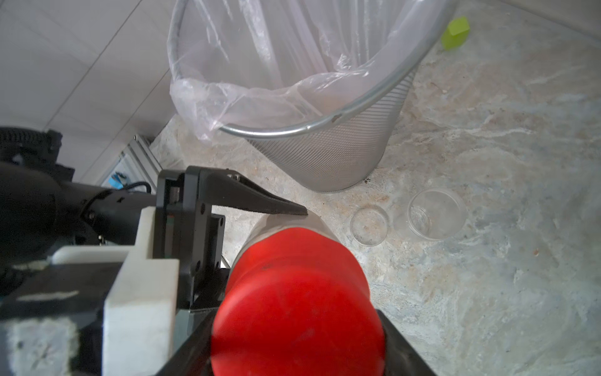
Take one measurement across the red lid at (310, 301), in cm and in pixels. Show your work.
Actual span: about 5.2 cm
Edges: (223, 301), (370, 301)
Apparent span = 370 - 223 = 147 px
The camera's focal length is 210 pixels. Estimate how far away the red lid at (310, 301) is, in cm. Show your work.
Distance from the camera = focal length * actual span / apparent span = 210 * 5.2 / 147 = 7.4 cm
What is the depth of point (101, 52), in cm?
49.4
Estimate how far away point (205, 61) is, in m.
0.24
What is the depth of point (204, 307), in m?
0.16
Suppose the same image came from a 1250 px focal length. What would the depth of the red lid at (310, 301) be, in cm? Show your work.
Distance from the camera = focal length * actual span / apparent span = 1250 * 5.2 / 147 = 44.2 cm
